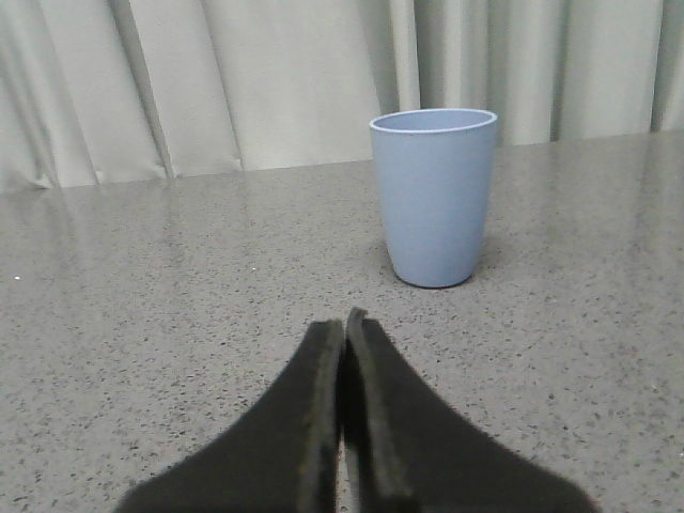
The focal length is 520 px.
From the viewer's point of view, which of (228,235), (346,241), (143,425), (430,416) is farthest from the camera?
(228,235)

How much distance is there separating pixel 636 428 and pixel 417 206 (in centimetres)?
15.7

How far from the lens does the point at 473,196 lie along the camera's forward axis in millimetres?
316

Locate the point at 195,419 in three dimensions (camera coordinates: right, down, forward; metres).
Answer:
(-0.068, 0.085, 0.241)

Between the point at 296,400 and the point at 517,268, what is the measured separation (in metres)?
0.307

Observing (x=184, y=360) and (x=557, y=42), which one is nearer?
(x=184, y=360)

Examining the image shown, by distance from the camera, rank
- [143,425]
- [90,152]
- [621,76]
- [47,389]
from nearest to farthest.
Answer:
[143,425], [47,389], [90,152], [621,76]

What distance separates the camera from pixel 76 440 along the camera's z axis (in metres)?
0.234

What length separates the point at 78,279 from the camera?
39.8 centimetres

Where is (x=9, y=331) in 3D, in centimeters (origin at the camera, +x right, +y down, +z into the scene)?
(-20.9, 6.2, 33.0)

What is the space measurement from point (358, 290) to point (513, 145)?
436 mm

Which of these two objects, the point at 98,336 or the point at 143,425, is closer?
the point at 143,425

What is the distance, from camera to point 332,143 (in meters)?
0.669

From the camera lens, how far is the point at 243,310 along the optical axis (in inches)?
13.12

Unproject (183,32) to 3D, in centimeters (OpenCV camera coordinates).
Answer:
(-17.9, -22.5, 59.3)

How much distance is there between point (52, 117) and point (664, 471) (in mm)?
672

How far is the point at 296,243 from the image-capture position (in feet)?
1.426

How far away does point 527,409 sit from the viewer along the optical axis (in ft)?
0.759

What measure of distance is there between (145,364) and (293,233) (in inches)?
7.71

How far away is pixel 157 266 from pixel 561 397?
0.302 m

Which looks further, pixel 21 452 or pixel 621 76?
pixel 621 76

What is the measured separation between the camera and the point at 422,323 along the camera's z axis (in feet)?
1.001

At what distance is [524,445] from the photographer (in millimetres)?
213
